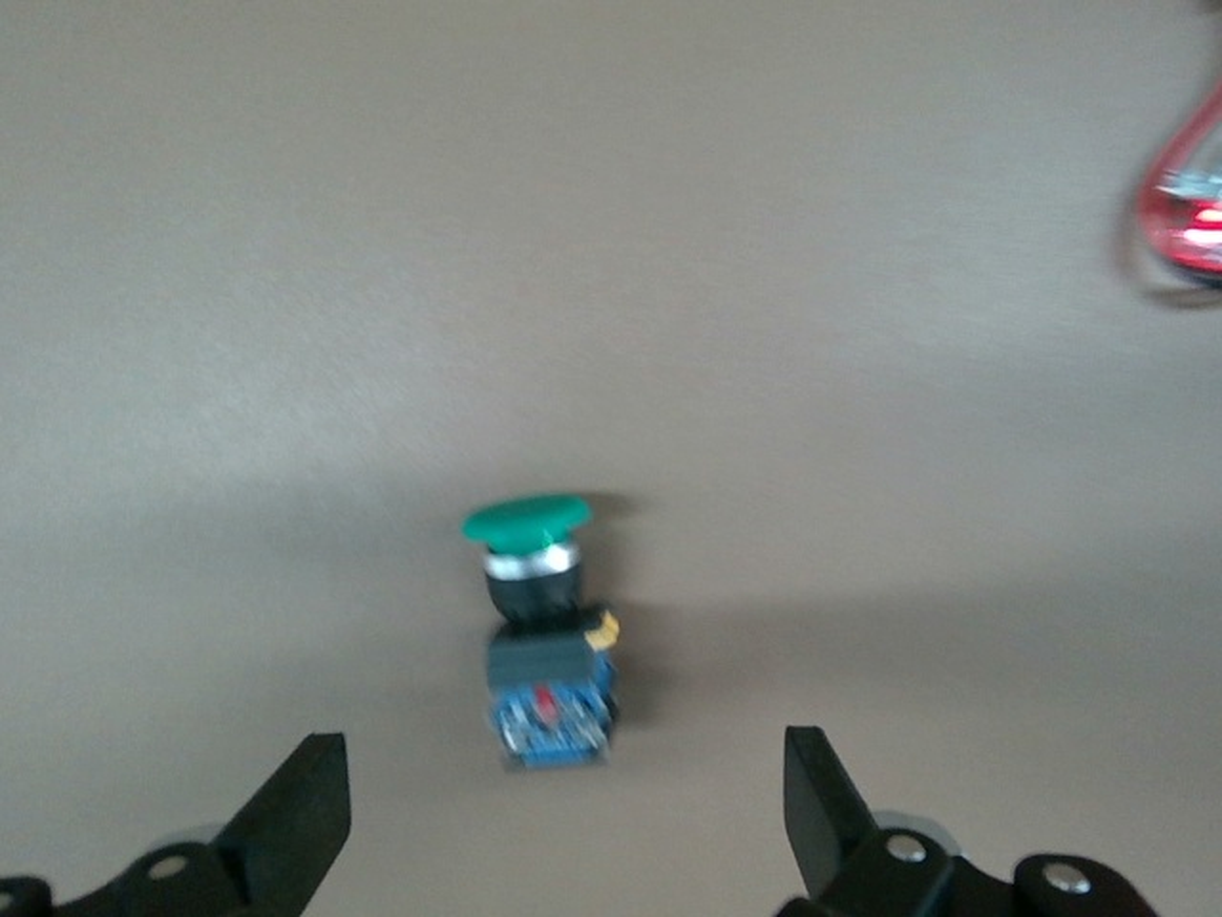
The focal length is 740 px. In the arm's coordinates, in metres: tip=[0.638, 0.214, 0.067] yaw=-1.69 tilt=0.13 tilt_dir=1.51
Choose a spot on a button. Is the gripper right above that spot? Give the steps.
Button: pixel (547, 639)
Going straight down, the gripper lands at: (610, 652)
Error right in the picture ≈ -0.018 m
Error up in the picture ≈ 0.006 m
Picture right, in the arm's axes = (cos(yaw), sin(yaw)) = (cos(-1.69), sin(-1.69)) = (-0.119, -0.993)
Picture up, in the arm's axes = (-sin(yaw), cos(yaw)) = (0.993, -0.119)
Move = error right × picture right + error up × picture up = -0.018 × (-0.119, -0.993) + 0.006 × (0.993, -0.119) = (0.008, 0.017) m
Target = tip + move = (0.638, 0.214) + (0.008, 0.017) = (0.646, 0.231) m
Distance to move = √(0.008² + 0.017²) = 0.019 m
Lined up (within 0.02 m)? 0.019 < 0.02, so yes
